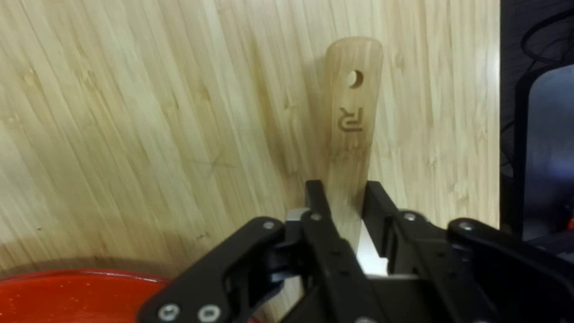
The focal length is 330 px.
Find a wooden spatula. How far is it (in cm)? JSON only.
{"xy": [353, 56], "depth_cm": 13.3}
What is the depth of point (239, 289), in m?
0.10
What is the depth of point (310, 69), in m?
0.17
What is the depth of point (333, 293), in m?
0.08
